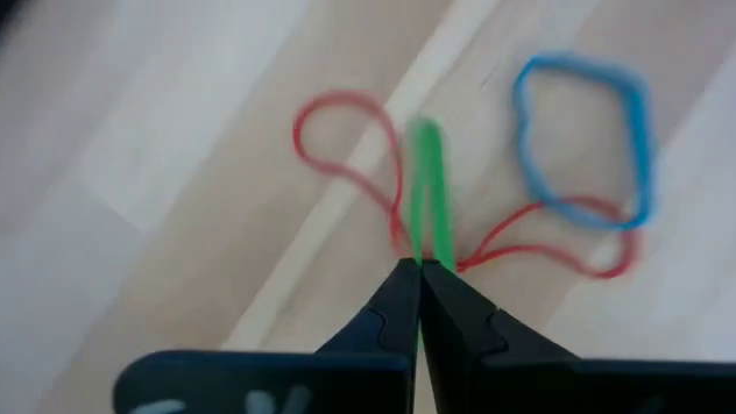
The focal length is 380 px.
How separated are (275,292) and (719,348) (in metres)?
0.163

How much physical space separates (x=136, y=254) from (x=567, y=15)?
0.190 meters

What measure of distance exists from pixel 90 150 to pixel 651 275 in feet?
0.724

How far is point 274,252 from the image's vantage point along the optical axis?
0.474 feet

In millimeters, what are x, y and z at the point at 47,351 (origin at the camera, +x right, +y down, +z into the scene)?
(-127, 58, 149)

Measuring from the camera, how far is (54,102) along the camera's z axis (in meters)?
0.153

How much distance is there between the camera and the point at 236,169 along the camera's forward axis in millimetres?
147

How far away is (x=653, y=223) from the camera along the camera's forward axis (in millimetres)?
135

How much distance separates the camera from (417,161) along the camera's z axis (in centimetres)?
14.2

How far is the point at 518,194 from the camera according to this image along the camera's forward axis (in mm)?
139

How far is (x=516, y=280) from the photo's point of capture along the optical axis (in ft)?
0.452

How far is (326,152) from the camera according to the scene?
0.476ft

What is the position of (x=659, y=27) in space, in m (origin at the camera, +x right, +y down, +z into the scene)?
(0.108, -0.067, 0.138)

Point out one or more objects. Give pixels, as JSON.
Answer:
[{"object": "green band", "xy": [422, 250]}]

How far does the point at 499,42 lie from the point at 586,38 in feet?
0.106
